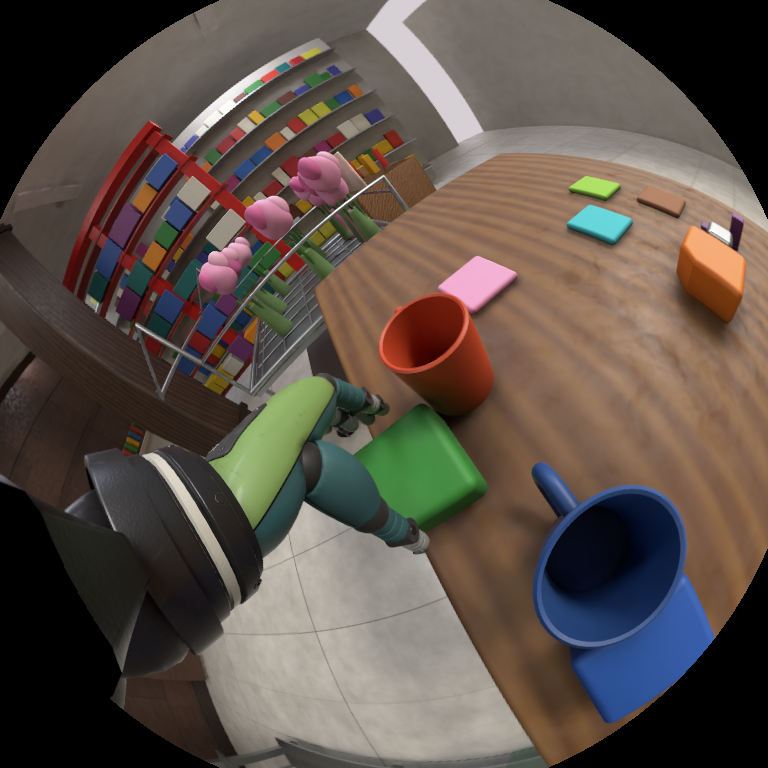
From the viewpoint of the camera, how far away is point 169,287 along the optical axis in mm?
1590

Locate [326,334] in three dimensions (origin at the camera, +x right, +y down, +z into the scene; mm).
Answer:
(-399, -344, 1695)

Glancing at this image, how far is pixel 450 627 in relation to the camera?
2.063 feet

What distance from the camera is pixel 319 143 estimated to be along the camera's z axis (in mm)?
2061

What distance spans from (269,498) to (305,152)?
3642 millimetres

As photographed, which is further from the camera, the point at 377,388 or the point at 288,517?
the point at 377,388

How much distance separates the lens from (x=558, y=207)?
27.9cm

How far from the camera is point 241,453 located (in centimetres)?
7.4

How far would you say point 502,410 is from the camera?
213 mm

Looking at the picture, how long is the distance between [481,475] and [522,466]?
3.6 centimetres

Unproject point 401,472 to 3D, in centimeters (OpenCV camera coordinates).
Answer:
(1.4, 6.9, 18.7)

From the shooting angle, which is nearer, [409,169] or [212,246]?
[409,169]

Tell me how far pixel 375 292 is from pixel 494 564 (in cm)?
44.1

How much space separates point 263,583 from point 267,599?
0.126 meters

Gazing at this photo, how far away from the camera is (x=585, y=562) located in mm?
106

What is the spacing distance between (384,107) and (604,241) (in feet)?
12.984

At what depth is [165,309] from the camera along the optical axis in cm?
166.4

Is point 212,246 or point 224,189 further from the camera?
point 212,246

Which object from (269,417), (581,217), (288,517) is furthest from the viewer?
(581,217)

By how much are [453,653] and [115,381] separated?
97.98 inches

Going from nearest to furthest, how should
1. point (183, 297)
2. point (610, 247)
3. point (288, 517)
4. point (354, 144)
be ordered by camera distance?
1. point (288, 517)
2. point (610, 247)
3. point (183, 297)
4. point (354, 144)

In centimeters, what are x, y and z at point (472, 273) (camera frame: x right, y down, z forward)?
(12.0, -14.9, 30.4)

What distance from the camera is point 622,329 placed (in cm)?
16.4
